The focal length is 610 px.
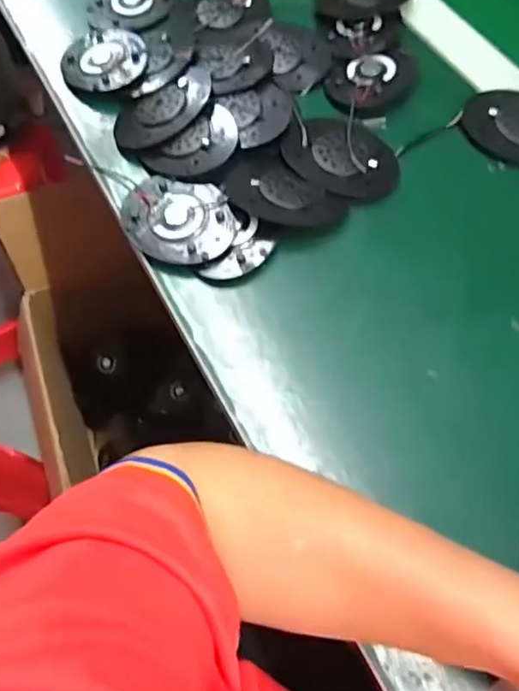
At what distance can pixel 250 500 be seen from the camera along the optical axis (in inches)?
12.01

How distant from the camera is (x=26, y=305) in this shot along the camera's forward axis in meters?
0.860

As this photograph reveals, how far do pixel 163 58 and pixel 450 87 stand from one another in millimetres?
234

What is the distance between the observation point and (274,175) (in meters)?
0.424

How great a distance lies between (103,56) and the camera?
469mm

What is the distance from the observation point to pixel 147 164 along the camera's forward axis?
43.5cm

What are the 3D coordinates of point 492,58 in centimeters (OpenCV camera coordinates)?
(18.7, -23.9, 49.5)

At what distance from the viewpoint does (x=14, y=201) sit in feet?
2.489

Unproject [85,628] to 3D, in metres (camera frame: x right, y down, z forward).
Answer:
(-0.052, 0.080, 0.181)

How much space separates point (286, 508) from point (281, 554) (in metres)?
0.021

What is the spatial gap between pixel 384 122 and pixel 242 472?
0.292m

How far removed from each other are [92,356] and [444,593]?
2.892 ft

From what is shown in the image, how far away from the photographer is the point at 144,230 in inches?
16.21

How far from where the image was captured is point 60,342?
105.1 cm

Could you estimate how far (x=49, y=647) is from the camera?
170 mm

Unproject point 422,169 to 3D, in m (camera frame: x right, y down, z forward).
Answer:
(0.117, -0.134, 0.450)
